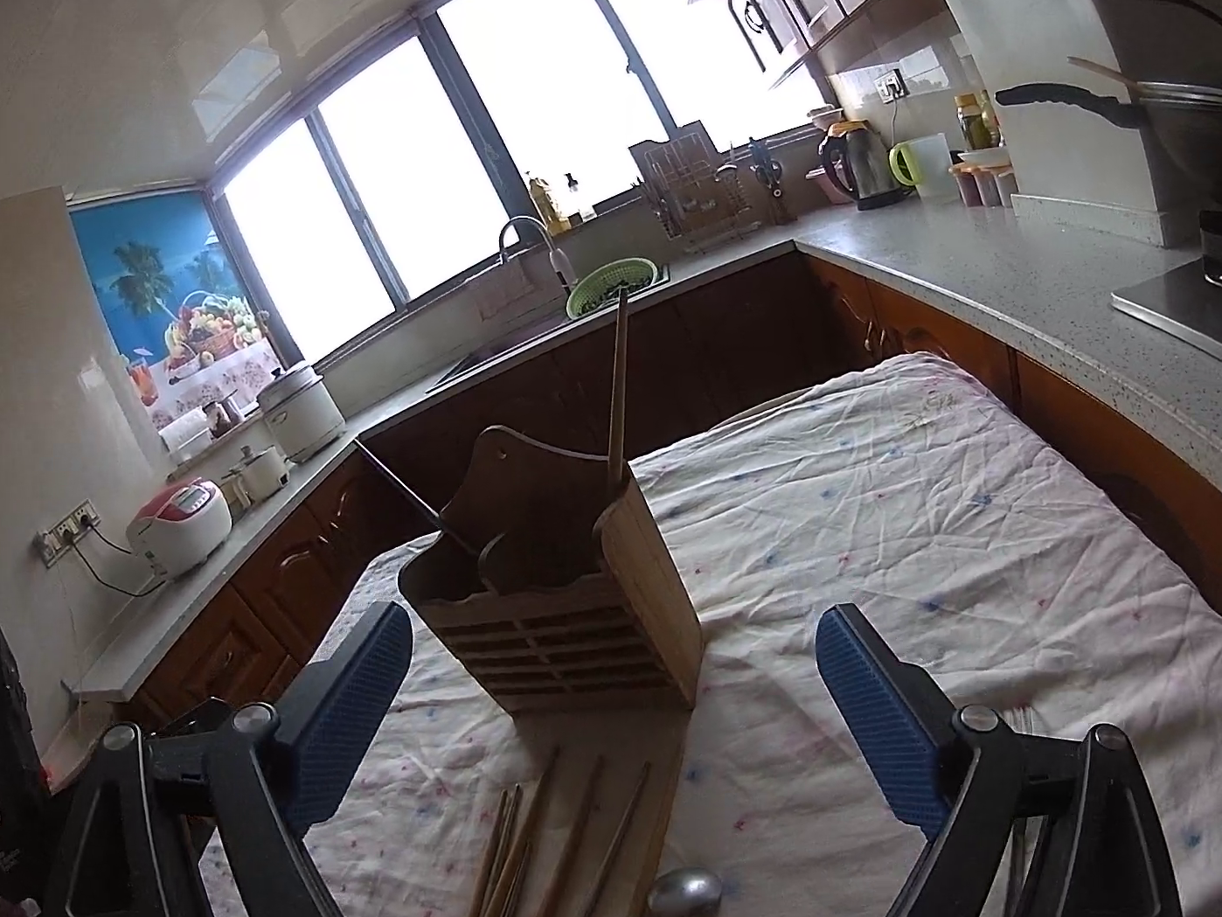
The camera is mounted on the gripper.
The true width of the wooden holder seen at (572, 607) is 7.2 inches.
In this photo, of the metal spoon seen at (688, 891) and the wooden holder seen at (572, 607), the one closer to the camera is the metal spoon.
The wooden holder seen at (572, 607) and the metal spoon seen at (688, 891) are 6.3 inches apart.
